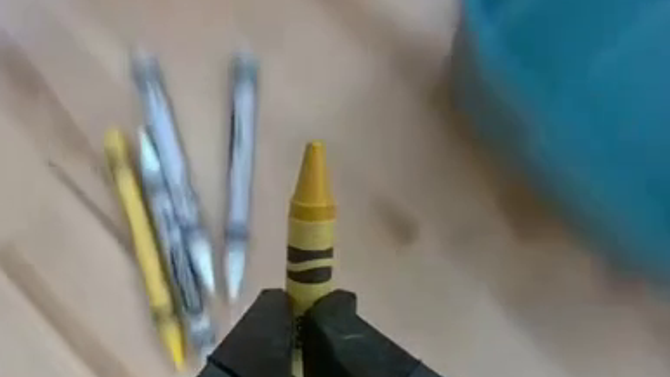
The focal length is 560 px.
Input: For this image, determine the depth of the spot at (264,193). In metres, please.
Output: 0.214 metres from the camera.
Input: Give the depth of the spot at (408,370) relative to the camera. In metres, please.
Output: I'd estimate 0.074 metres.
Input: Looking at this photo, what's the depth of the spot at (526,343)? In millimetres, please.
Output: Close to 214 millimetres.
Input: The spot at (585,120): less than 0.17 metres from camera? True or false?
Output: False.
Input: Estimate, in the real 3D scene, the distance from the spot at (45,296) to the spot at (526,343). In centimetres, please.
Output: It's about 18.4 centimetres.
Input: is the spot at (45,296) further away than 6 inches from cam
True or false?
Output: True.
